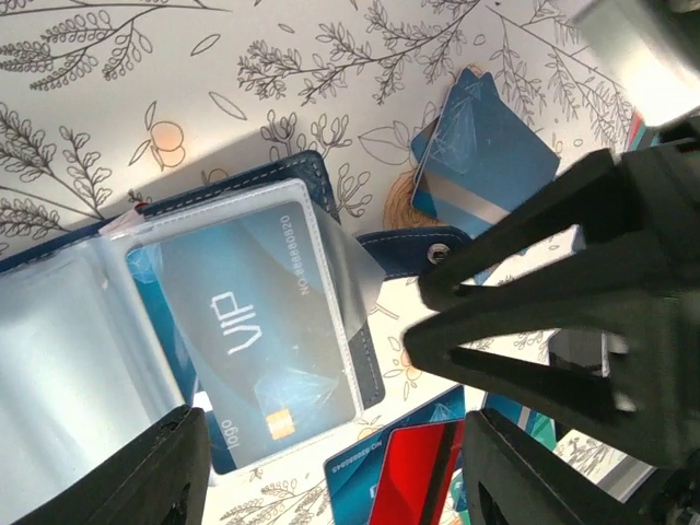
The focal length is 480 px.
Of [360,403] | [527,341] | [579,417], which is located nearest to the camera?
[579,417]

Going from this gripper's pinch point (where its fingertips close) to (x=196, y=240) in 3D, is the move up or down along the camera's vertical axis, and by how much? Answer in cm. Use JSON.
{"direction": "up", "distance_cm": 4.1}

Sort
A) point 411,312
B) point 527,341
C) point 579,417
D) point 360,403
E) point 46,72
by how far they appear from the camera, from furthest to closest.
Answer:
point 527,341 > point 411,312 > point 360,403 > point 579,417 > point 46,72

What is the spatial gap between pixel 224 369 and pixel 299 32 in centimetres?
11.3

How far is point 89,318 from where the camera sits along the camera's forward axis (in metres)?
0.135

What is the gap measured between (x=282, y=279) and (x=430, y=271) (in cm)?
5.9

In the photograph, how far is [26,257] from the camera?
0.412 feet

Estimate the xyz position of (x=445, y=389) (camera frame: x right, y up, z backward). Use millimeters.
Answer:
(48, -64, -240)

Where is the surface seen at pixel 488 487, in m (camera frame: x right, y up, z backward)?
(0.020, -0.032, -0.069)

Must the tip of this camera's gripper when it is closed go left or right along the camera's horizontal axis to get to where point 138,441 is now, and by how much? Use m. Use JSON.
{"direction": "left", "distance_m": 0.031}

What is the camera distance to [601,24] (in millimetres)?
100

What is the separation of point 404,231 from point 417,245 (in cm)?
1.1

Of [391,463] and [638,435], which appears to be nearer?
[638,435]

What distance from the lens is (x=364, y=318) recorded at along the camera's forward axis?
0.177 meters

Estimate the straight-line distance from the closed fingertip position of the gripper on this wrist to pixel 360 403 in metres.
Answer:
0.086

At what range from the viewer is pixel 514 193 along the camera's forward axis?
0.232 meters

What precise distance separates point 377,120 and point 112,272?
0.355ft

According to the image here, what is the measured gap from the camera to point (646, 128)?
0.289 m

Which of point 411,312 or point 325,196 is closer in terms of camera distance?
point 325,196

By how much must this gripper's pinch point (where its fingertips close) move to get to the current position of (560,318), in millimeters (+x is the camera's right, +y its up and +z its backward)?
(56, 20, -28)

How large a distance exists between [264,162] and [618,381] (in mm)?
124

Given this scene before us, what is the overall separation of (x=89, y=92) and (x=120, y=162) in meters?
0.020

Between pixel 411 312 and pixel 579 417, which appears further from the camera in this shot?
pixel 411 312

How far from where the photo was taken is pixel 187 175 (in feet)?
0.476

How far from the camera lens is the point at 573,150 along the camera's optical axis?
0.254 meters

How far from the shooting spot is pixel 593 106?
25.5 cm

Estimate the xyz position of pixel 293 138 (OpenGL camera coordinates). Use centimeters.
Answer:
(-2.0, 4.3, -16.2)
